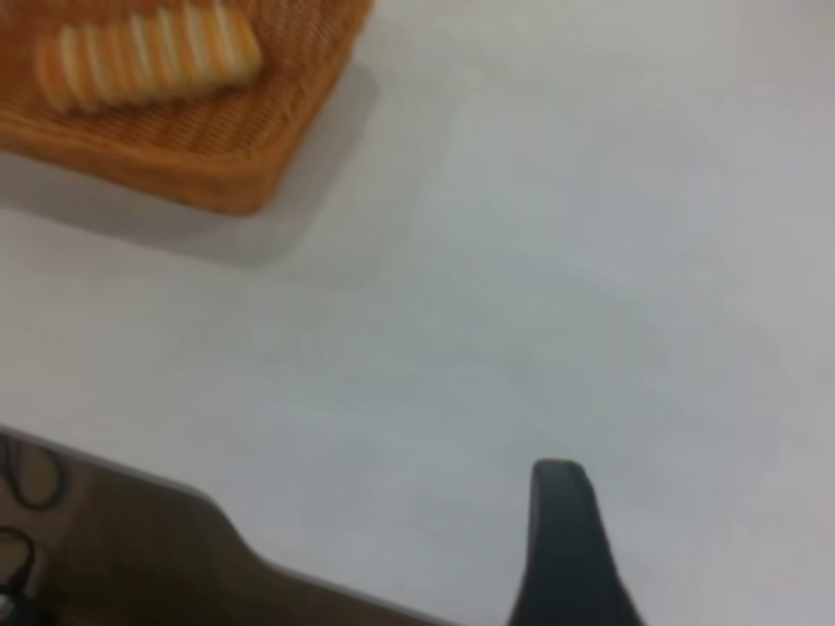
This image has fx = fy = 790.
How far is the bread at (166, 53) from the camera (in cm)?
51.2
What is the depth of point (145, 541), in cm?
128.2
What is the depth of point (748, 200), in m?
0.556
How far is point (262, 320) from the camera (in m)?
0.492
